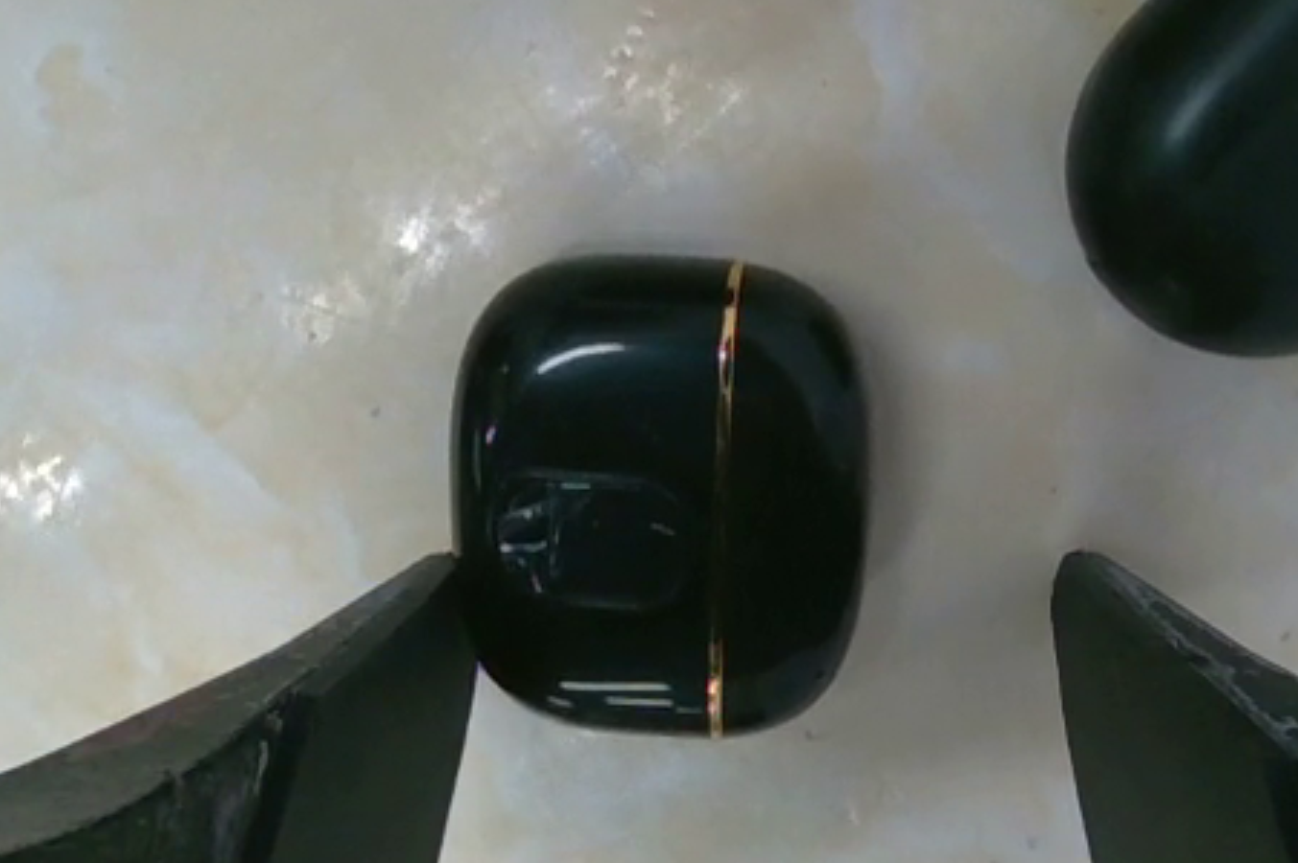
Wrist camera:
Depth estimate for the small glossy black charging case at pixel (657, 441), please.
Roughly 12.4 cm.
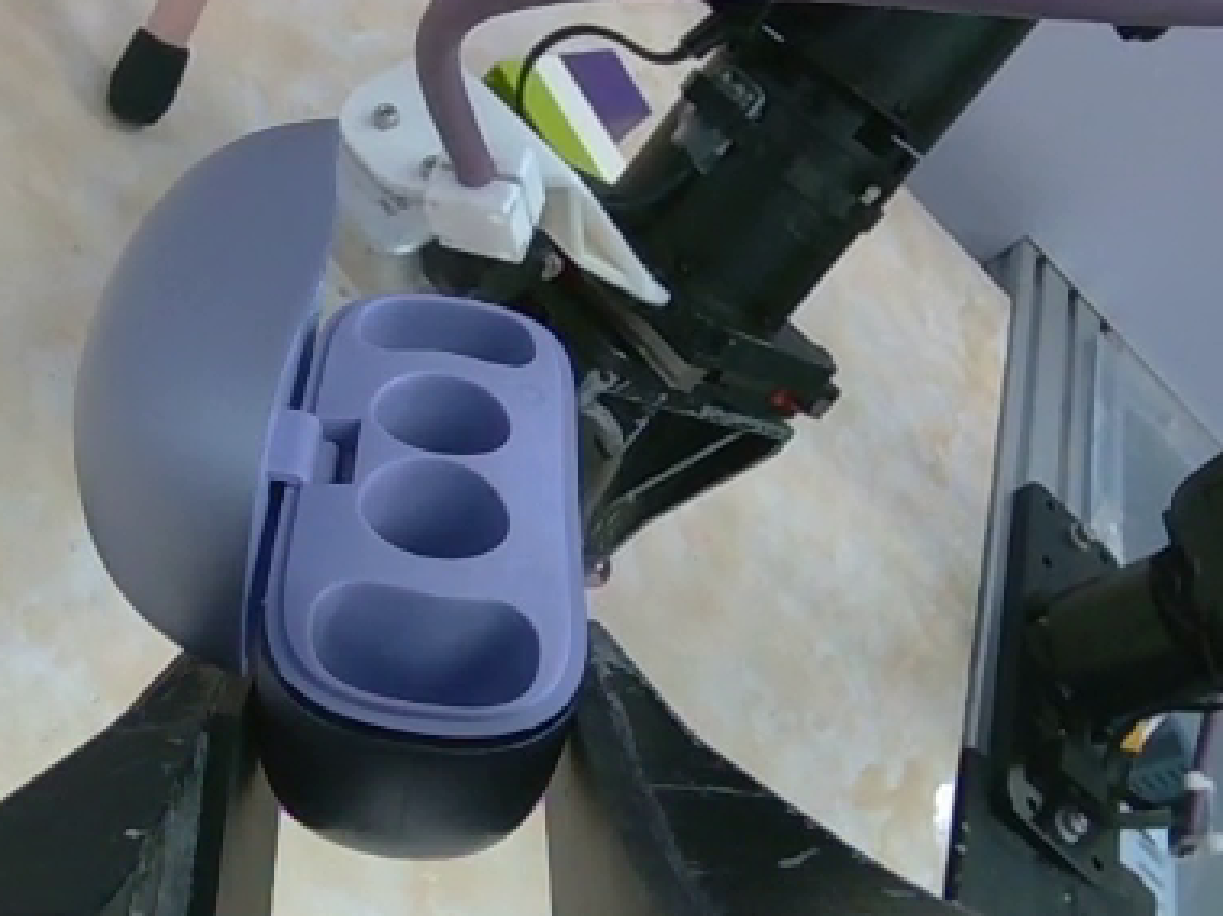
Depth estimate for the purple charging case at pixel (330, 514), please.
Roughly 11.9 cm.
